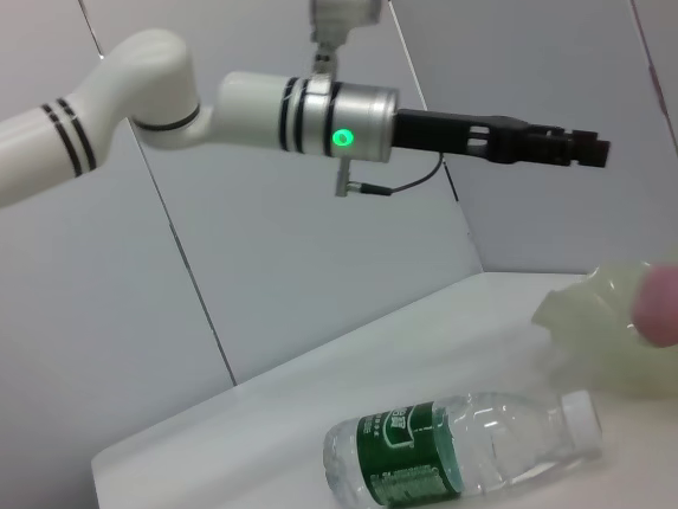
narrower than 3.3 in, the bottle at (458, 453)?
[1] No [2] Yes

2

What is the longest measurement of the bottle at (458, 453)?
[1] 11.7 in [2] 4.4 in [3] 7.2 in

3

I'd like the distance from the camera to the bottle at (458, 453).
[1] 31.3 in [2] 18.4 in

2

